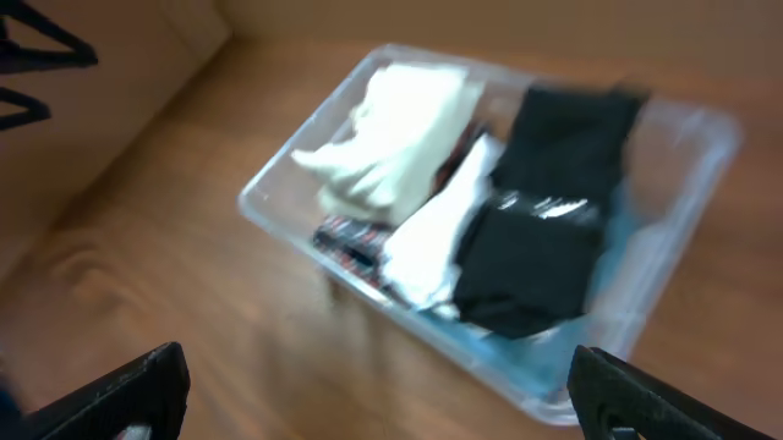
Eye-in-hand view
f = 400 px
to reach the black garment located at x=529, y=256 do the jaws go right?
yes
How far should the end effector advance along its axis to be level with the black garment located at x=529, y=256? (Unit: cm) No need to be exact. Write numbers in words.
twenty centimetres
